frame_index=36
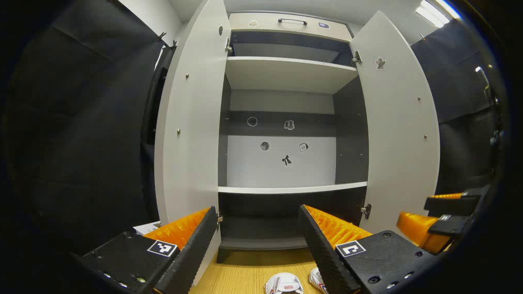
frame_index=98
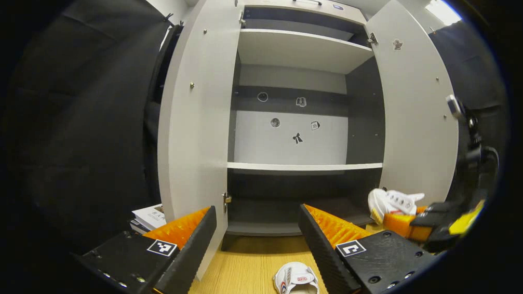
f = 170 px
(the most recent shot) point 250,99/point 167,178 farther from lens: point 250,99
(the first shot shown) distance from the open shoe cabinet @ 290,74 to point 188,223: 58.6 centimeters
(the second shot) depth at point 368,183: 46.2 centimeters
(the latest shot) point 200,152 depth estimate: 21.1 centimeters
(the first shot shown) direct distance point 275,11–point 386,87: 55.7 centimeters
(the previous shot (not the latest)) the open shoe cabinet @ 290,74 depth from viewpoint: 54.1 centimeters
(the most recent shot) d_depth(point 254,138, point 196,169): 45.6 centimeters
